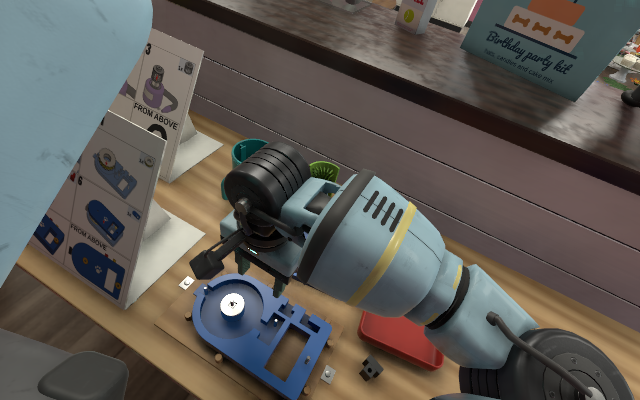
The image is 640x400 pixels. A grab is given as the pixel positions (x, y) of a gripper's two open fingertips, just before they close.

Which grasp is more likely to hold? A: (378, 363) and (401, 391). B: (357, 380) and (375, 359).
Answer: B

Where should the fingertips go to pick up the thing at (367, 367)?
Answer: [[357, 356], [378, 385]]

